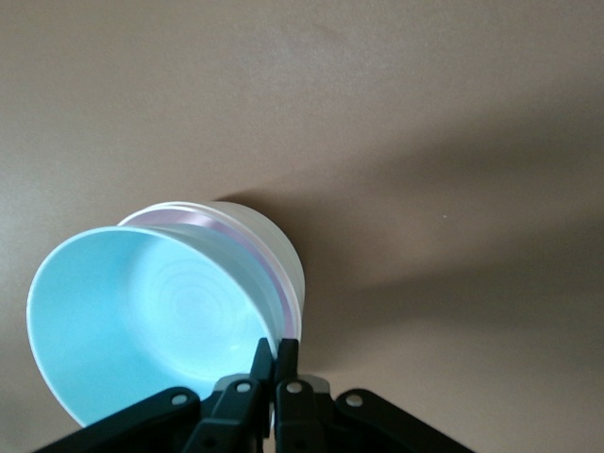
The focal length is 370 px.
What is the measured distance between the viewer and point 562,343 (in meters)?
0.192

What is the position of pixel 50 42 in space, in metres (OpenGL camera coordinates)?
(-0.157, 0.114, -0.224)

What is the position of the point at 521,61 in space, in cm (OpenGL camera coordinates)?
(9.6, 7.4, -16.0)

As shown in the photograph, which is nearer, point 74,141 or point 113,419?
point 113,419

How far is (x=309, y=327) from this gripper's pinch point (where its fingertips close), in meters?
0.072

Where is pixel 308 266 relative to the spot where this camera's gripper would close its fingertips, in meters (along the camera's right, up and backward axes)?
(0.013, 0.036, -0.057)

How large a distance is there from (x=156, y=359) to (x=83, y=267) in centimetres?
7.0

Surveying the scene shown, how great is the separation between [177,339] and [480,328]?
0.572ft

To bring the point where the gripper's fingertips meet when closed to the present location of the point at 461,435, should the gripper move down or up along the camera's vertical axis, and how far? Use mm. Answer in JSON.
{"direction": "down", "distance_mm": 71}

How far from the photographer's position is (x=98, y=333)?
0.630 ft

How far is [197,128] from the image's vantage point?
214 mm

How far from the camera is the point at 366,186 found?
197 mm

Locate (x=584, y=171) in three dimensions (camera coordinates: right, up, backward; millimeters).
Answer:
(129, 26, -166)

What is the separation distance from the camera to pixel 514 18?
156 mm

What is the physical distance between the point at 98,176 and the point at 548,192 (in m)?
0.266

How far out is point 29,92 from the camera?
0.240 meters

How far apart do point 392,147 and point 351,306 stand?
0.096m

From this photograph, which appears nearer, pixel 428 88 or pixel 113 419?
pixel 113 419

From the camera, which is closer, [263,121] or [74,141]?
[263,121]

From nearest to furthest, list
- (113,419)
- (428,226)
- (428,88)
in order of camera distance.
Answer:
1. (113,419)
2. (428,88)
3. (428,226)

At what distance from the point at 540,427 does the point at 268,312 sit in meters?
0.183

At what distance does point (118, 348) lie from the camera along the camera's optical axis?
7.84 inches

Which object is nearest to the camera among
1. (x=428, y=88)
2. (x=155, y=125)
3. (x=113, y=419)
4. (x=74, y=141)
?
(x=113, y=419)

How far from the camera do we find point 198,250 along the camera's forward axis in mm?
142

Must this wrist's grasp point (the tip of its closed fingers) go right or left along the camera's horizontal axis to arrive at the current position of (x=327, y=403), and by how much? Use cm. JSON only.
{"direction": "right", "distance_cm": 1.8}

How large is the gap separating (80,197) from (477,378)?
0.933 ft

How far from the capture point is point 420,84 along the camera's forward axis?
0.572ft
